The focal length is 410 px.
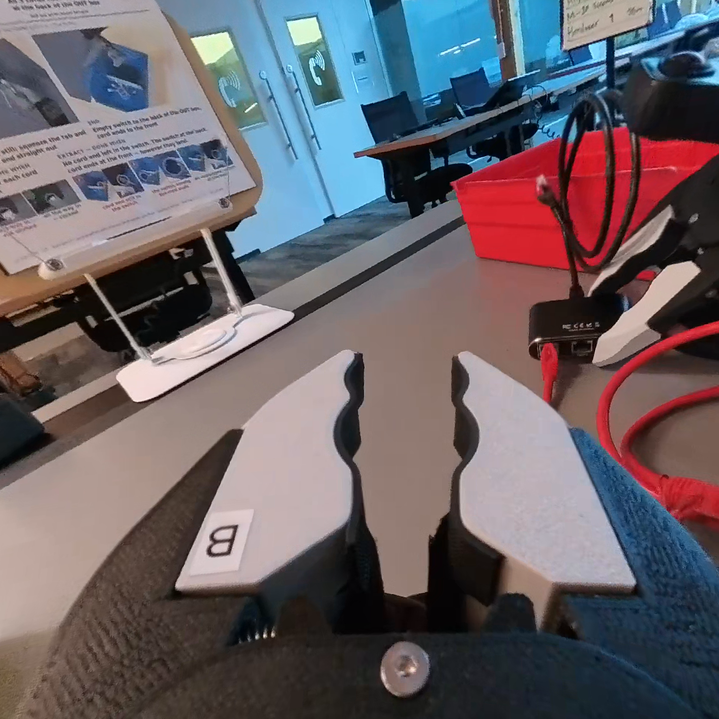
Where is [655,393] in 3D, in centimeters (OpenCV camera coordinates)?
(19.7, 2.4, 24.7)

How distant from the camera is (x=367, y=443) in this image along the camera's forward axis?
306mm

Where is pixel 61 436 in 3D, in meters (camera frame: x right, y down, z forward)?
(-0.329, 0.093, 0.505)

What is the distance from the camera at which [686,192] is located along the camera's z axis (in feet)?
0.803

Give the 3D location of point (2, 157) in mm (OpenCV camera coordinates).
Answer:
(-339, -190, 463)

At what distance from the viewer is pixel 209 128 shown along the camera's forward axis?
559mm

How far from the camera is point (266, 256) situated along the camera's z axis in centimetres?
478.5

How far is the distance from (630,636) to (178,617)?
63 millimetres

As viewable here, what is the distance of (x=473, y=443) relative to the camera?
8.9cm

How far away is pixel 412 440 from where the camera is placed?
29.1 cm

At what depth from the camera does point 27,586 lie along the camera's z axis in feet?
0.983

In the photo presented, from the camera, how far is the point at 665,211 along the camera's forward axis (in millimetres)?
263

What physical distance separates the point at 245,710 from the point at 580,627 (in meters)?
0.044

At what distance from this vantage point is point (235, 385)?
0.472m

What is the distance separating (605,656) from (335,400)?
2.89 inches
